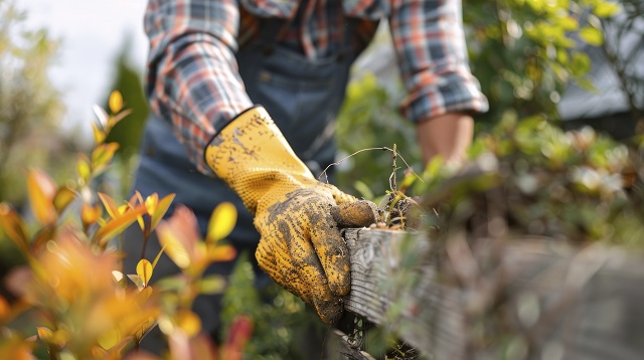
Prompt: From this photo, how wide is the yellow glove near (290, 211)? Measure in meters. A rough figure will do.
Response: Around 0.10 meters.

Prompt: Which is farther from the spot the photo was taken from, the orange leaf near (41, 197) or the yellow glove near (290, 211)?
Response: The yellow glove.

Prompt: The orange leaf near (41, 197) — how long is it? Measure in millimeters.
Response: Around 41 millimeters.

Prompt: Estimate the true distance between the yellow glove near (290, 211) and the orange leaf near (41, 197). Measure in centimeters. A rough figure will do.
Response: Around 38 centimeters.

